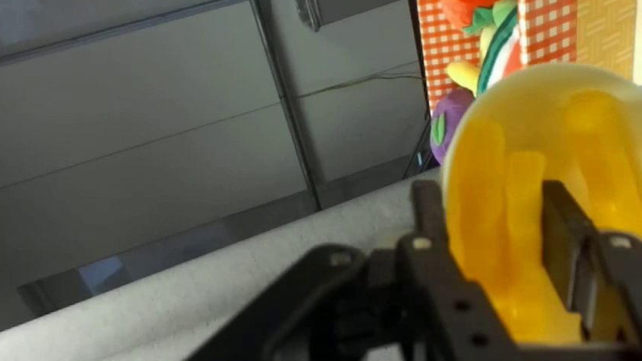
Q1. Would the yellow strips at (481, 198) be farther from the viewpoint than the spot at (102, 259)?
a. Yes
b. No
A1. b

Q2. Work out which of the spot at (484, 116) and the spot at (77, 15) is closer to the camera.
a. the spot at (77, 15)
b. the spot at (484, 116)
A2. b

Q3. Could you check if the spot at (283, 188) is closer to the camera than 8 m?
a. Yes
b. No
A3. a

